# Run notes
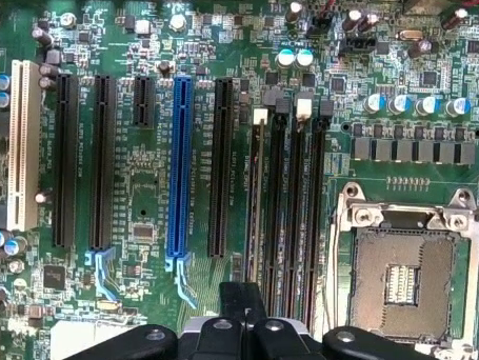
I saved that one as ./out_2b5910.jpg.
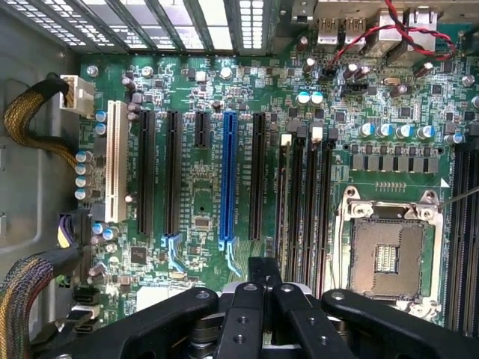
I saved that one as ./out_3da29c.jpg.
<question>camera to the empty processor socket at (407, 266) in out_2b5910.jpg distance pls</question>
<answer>8.6 in</answer>
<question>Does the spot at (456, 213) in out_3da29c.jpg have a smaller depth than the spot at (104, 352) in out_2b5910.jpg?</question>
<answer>no</answer>
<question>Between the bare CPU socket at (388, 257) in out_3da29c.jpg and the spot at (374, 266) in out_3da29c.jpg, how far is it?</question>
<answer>0.5 in</answer>
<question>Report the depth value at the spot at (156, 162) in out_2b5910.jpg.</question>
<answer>8.5 in</answer>
